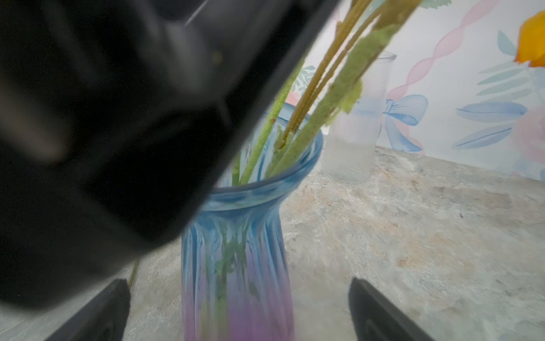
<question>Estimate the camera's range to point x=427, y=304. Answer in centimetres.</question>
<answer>29.3</answer>
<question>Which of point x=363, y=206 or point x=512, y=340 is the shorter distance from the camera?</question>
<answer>point x=512, y=340</answer>
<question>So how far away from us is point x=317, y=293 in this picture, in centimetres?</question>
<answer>29.1</answer>
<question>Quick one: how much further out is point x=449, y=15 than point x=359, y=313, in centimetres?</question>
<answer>34.5</answer>
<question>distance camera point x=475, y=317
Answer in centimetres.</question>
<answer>28.8</answer>
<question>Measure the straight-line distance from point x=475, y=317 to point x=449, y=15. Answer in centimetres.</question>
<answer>43.3</answer>
